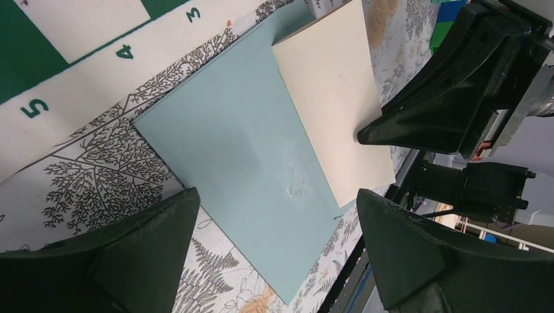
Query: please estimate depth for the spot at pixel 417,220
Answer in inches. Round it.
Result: 4 in
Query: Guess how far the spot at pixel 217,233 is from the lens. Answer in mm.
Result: 173 mm
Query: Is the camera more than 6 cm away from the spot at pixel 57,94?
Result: yes
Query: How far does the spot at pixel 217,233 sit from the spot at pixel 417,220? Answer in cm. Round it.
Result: 12 cm
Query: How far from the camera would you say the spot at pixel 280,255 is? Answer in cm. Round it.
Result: 23 cm
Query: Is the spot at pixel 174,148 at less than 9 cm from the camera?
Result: no
